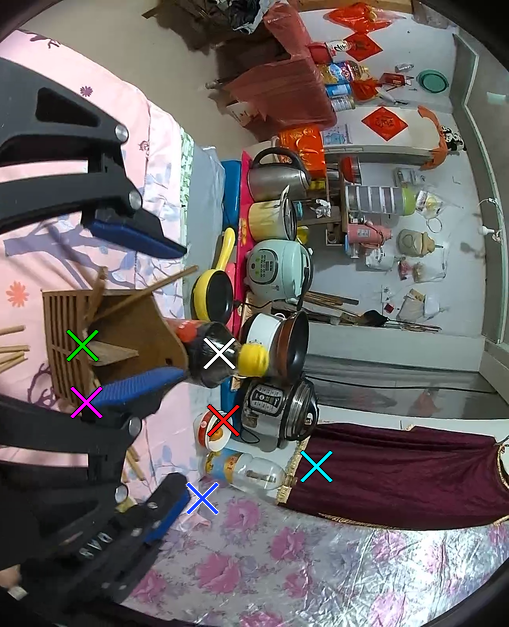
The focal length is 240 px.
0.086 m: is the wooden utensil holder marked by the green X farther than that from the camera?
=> Yes
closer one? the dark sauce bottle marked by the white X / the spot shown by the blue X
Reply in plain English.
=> The dark sauce bottle marked by the white X, it seems.
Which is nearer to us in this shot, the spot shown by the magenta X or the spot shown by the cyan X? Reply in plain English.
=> Should be the spot shown by the magenta X.
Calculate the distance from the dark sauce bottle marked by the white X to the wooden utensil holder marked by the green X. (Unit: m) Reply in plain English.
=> Estimated: 0.144 m.
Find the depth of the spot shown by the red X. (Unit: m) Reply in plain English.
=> It's roughly 0.633 m from the lens.
